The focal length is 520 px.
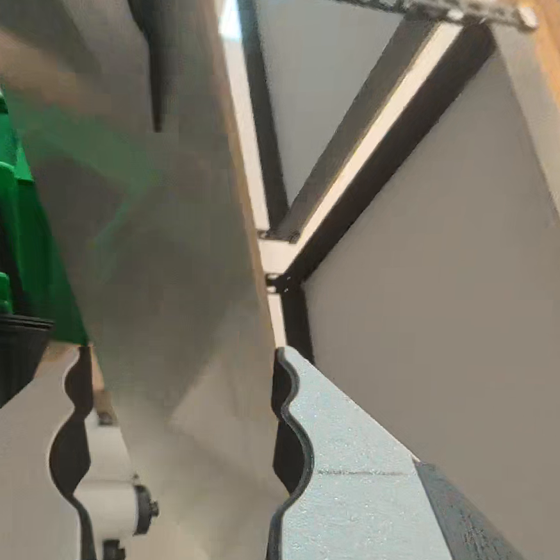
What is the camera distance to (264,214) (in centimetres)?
131.6

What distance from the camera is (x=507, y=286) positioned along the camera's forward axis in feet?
2.16

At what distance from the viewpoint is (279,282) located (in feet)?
3.83

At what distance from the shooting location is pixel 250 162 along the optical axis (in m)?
1.43

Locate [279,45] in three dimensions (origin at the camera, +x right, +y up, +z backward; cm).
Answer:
(-3.0, 53.8, -143.1)

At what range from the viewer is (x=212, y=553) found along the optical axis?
19.6cm

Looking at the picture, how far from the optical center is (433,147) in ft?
2.81

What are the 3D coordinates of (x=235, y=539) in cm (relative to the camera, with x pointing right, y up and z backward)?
(-1.7, -9.9, -18.2)

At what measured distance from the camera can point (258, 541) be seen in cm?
17.4

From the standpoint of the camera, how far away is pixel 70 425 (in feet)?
0.30

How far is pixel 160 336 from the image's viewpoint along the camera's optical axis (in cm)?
17.6

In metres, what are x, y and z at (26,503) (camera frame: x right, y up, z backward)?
(-0.041, -0.036, -0.072)

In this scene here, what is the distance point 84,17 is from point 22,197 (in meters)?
0.33
